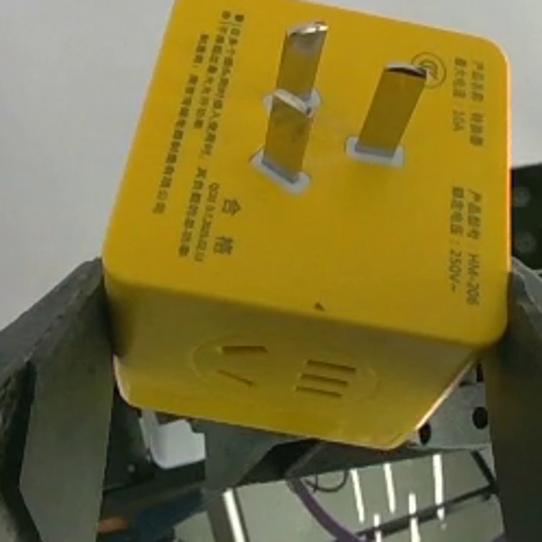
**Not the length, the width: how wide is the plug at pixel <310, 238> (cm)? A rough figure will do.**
6 cm.

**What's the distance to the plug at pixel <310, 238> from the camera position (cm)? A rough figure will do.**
12 cm.

